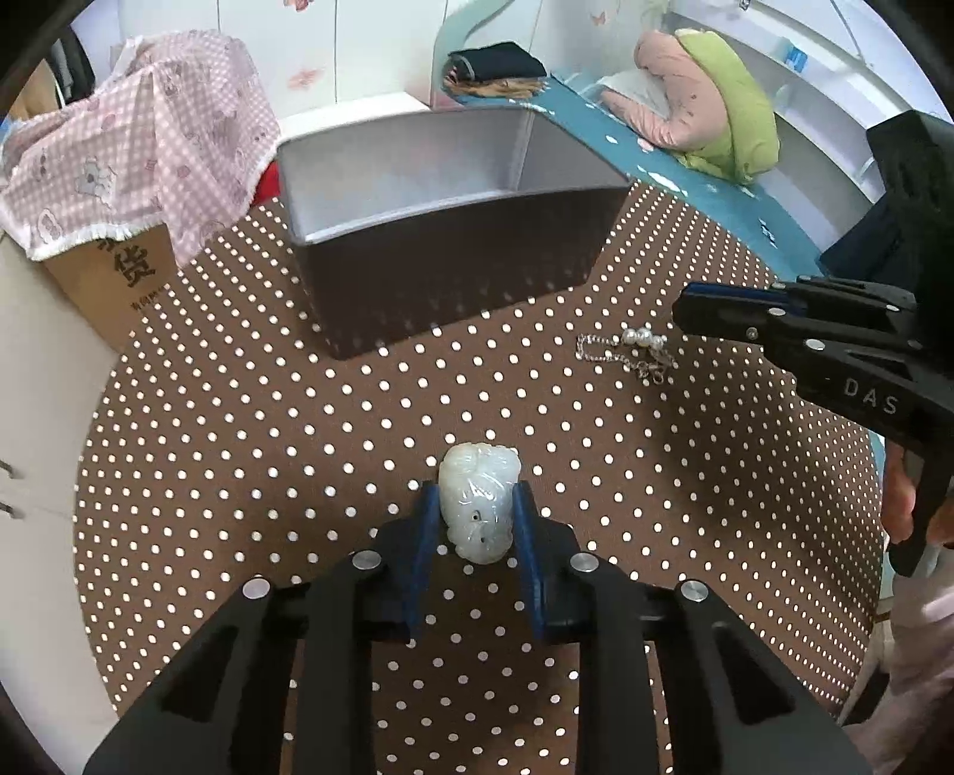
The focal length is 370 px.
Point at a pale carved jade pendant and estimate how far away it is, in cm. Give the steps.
Location: (480, 507)
Edge pixels: (469, 561), (482, 442)
Size in the image = √((482 − 469)² + (561 − 442)²) = 120 px
Actual size ≈ 4.3 cm
Distance = focal length × actual size ÷ size in the image = 370 × 4.3 ÷ 120 = 13.3 cm
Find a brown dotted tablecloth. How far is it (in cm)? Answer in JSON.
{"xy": [268, 418], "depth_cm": 14.2}
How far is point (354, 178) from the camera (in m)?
0.169
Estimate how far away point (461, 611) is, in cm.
12.0
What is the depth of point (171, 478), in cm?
12.2
